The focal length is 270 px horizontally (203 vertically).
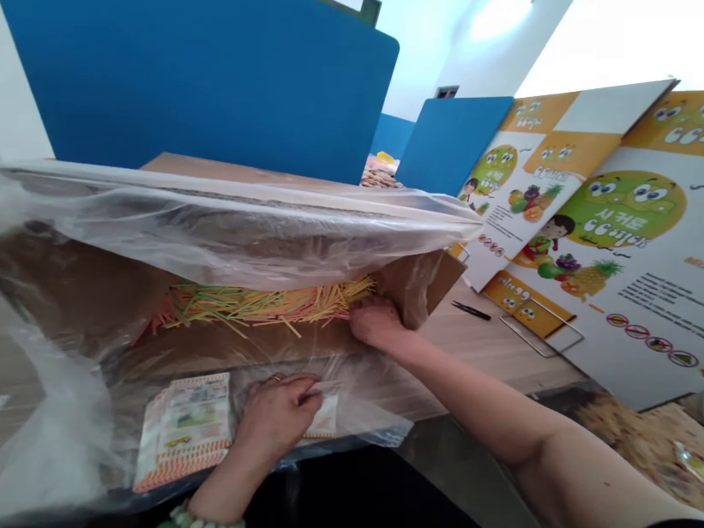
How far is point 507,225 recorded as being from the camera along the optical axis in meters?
0.679

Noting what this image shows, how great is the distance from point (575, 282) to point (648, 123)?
0.391m

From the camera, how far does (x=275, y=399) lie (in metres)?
0.296

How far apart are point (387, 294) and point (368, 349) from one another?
0.128 meters

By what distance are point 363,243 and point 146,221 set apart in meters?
0.135

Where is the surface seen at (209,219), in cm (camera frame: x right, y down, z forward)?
(-8.5, -3.5, 16.7)

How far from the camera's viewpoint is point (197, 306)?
459 millimetres

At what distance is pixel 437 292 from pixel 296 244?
246 mm

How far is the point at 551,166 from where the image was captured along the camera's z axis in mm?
583

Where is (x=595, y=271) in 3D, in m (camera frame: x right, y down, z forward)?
(0.497, 0.022, 0.514)

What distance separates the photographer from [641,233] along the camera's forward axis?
454 mm

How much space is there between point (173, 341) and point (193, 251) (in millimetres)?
305

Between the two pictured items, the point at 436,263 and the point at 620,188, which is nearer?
the point at 436,263

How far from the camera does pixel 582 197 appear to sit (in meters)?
0.539

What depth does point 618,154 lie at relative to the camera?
0.471 m

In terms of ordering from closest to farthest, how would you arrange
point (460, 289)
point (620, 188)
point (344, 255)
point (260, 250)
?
1. point (260, 250)
2. point (344, 255)
3. point (620, 188)
4. point (460, 289)

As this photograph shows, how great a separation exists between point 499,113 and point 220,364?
142.3 cm

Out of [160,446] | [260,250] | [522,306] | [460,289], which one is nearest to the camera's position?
[260,250]

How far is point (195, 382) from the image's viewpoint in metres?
0.341

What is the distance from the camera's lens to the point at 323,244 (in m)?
0.195

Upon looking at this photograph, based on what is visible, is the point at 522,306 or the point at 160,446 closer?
the point at 160,446

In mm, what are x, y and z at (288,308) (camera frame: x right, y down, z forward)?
(-114, 108, 493)
